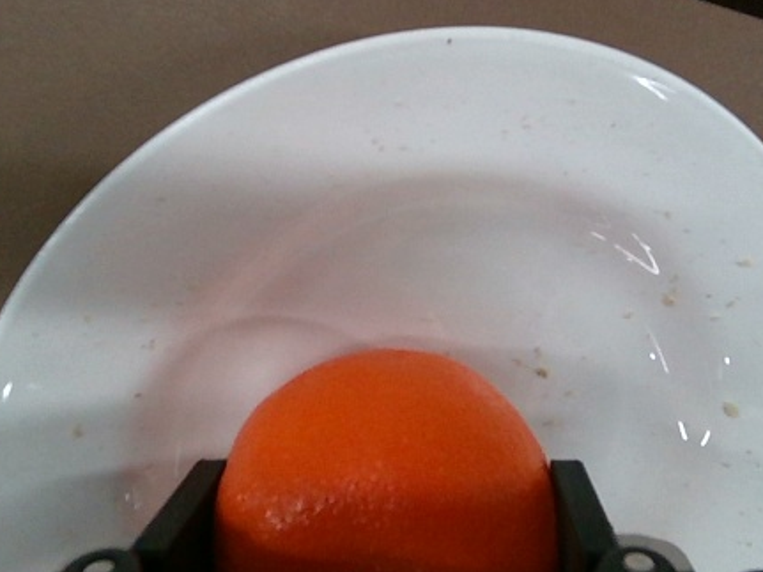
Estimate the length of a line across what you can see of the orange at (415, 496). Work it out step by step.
Physical span ≈ 6.7 cm
Edges: (218, 496), (553, 496)
Span in the image = 553 - 218 = 335 px
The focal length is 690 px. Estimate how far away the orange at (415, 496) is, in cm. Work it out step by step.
Depth = focal length × physical span / span in the image = 690 × 6.7 / 335 = 13.8 cm
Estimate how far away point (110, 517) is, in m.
0.166
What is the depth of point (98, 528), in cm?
16.4
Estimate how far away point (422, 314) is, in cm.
18.5
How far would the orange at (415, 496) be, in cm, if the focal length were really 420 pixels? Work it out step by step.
Depth = focal length × physical span / span in the image = 420 × 6.7 / 335 = 8.4 cm
